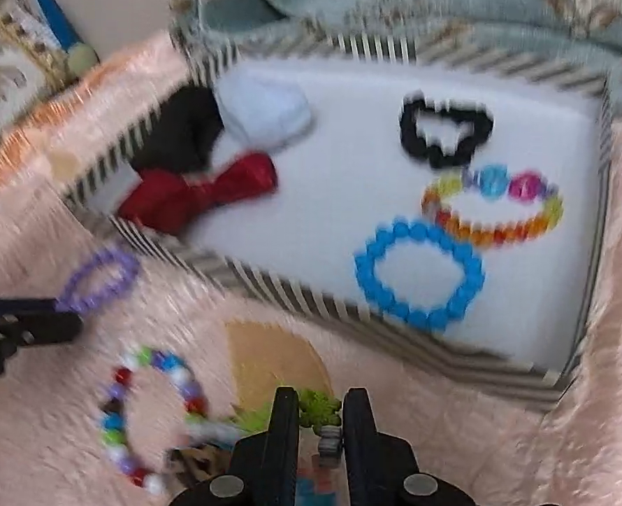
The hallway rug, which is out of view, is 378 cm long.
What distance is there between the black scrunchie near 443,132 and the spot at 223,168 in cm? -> 14.8
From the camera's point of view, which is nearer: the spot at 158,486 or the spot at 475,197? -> spot at 158,486
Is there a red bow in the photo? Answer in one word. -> Yes
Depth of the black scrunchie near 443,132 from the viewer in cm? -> 27.0
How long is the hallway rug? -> The hallway rug is 378 cm long.
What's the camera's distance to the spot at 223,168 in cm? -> 28.2
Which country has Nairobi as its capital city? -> Nairobi is the capital city of Kenya.
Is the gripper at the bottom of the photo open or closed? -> The gripper is partly open, with a gap between its two jaws.
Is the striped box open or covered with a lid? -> The striped box is open, with no lid on it.
